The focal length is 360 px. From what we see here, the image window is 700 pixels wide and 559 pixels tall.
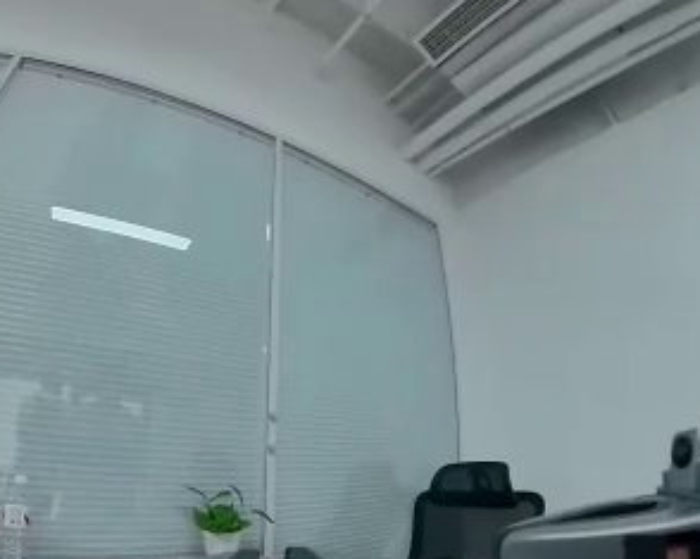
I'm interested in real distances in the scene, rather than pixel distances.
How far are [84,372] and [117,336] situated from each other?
0.443 feet

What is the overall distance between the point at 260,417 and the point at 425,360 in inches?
35.81

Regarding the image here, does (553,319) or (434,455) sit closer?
(434,455)

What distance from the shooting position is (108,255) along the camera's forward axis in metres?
0.898

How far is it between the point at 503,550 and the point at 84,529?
963mm

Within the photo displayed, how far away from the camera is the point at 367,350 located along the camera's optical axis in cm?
144.1

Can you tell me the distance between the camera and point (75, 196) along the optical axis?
2.927 feet

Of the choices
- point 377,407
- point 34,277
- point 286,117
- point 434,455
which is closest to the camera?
point 34,277

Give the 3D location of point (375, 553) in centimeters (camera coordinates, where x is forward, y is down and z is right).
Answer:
(110.1, 100.8, 14.0)

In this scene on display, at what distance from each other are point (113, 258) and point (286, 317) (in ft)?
1.960

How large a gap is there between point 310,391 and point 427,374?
0.693 m

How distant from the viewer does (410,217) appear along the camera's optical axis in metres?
2.033

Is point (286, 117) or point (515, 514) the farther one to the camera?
point (286, 117)

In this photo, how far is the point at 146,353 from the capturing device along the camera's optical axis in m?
0.869

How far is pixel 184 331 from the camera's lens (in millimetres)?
968

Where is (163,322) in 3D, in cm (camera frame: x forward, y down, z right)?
(93.6, 10.4, -53.1)

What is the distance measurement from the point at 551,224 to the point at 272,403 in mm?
1720

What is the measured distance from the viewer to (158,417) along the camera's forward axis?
2.691 ft

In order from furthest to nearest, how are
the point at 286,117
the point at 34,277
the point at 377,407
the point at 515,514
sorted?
1. the point at 286,117
2. the point at 377,407
3. the point at 515,514
4. the point at 34,277

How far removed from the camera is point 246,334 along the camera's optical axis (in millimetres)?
1105

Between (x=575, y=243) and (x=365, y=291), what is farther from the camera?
(x=575, y=243)

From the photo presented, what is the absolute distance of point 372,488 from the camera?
1.206m

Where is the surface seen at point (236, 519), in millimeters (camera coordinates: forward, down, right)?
(725, 596, -270)
